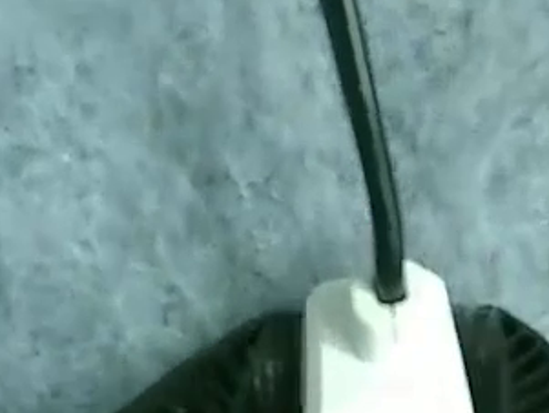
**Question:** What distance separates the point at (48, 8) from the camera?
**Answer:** About 11.4 cm from the camera.

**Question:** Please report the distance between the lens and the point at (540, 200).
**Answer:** Its depth is about 12.3 cm.

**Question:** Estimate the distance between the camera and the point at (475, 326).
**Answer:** It's about 11.2 cm away.

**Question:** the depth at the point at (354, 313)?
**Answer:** That's 10.7 cm.

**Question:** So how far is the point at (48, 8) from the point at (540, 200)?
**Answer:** My estimate is 7.6 cm.

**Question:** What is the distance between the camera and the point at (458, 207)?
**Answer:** Its depth is about 12.3 cm.

